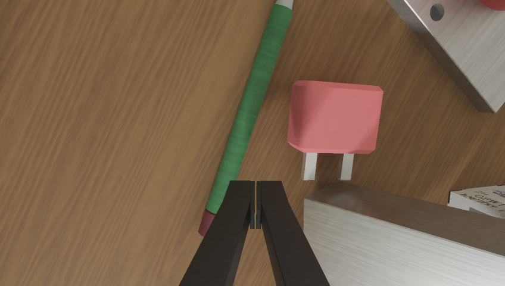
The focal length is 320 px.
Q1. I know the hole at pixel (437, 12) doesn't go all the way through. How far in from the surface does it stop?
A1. 6 mm

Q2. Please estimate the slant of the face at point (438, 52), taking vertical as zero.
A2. 0°

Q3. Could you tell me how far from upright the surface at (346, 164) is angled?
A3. 90°

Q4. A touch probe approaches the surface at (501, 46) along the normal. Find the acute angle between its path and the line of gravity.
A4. 0°

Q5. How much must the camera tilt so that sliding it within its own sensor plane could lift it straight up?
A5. 72°

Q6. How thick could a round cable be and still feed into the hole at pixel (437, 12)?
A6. 9 mm

